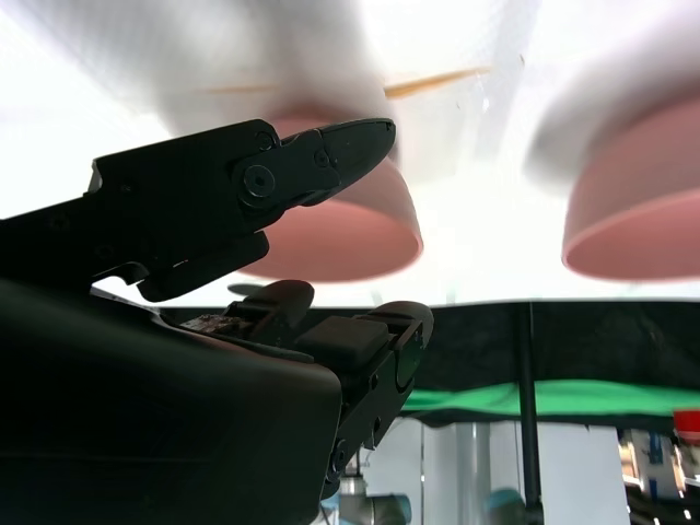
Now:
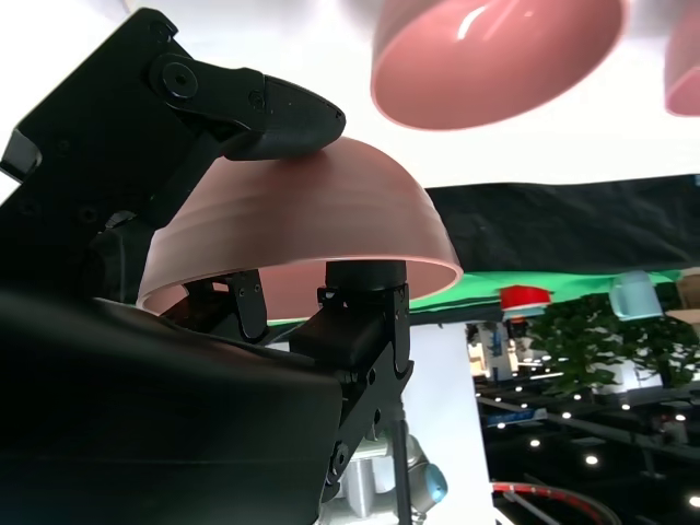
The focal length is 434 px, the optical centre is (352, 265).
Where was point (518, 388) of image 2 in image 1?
[687, 514]
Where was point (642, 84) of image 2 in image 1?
out of view
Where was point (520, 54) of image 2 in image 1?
out of view
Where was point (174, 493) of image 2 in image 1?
on the gripper
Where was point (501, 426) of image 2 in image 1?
out of view
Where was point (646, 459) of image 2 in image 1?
out of view
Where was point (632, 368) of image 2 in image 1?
out of view
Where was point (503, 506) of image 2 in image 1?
out of view
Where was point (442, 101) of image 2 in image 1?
[639, 255]
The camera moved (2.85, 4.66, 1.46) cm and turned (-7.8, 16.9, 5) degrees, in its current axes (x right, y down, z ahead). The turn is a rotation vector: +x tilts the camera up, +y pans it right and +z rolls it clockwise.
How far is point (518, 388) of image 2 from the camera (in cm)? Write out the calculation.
In image 1: (687, 514)
Lens distortion: small
Corrected for the turn = (687, 514) rotated by (7.8, -16.9, -5) degrees = (518, 391)
Parallax in y = 391 - 388 = 3 px, too small to triangulate
Estimated depth ~ 516.6 cm
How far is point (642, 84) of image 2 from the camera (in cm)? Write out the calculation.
In image 1: out of view, so can't triangulate
Estimated depth ~ 35.6 cm
